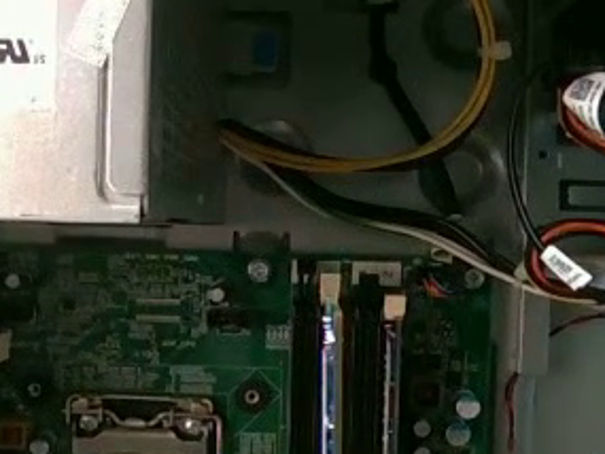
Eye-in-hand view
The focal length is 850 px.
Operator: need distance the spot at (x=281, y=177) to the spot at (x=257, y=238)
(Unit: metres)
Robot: 0.027 metres.
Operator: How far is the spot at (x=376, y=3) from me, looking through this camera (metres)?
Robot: 0.293 metres.
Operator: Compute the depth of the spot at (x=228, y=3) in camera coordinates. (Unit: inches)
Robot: 11.7 inches.
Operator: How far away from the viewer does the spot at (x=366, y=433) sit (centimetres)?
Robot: 27.1 centimetres.
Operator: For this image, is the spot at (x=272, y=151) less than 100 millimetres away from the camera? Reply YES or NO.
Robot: NO.
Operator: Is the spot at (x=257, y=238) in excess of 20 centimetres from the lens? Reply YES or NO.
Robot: YES.
